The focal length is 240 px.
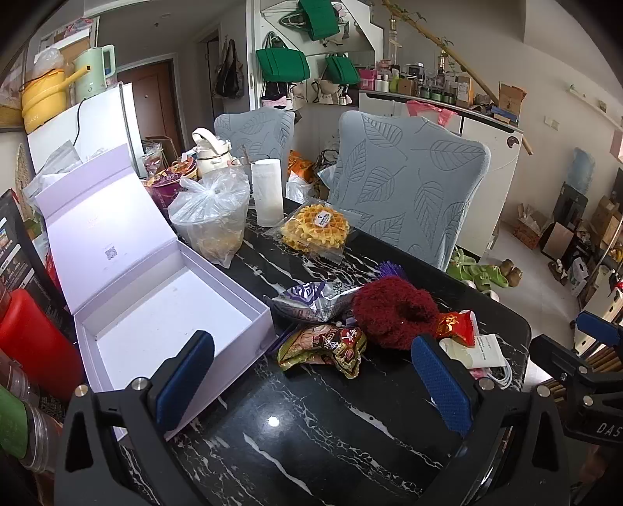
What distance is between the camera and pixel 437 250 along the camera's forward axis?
1.818 ft

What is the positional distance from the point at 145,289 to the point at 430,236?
2.089 feet

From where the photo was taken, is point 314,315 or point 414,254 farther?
point 414,254

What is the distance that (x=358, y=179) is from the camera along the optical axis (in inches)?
25.97

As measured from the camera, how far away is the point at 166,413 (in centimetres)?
5.9

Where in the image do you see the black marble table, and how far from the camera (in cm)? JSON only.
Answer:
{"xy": [312, 436], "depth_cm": 19.0}

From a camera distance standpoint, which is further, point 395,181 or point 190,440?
point 395,181

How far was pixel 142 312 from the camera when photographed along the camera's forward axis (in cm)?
29.7

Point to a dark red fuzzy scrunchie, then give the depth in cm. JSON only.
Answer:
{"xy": [393, 311], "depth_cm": 21.8}

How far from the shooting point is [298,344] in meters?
0.23

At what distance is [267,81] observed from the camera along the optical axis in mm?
1550

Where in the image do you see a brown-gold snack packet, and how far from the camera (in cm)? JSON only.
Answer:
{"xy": [327, 346], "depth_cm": 21.9}

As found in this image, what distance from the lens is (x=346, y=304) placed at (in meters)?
0.27

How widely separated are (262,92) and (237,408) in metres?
2.13

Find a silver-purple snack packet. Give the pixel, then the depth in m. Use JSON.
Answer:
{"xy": [312, 300], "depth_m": 0.273}

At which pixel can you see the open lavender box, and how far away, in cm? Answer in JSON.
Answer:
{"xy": [171, 311], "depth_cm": 30.2}

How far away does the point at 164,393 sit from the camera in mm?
61

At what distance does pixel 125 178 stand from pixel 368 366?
524mm

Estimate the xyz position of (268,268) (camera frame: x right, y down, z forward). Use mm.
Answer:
(-67, 8, 376)

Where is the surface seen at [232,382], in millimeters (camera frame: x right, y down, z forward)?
(-86, 131, 231)

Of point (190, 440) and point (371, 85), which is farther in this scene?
point (371, 85)

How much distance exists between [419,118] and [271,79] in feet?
5.03
